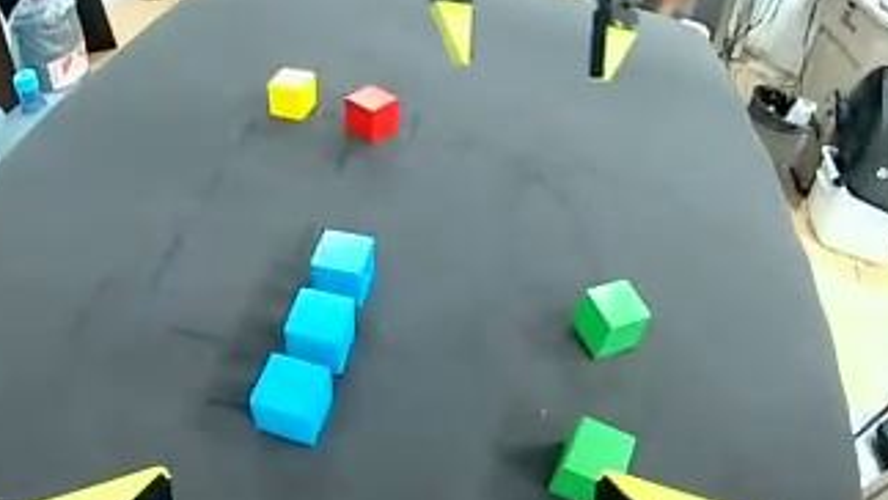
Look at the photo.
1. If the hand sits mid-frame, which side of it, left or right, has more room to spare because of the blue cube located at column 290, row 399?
Right.
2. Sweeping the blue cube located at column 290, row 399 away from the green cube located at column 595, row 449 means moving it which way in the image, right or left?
Left.
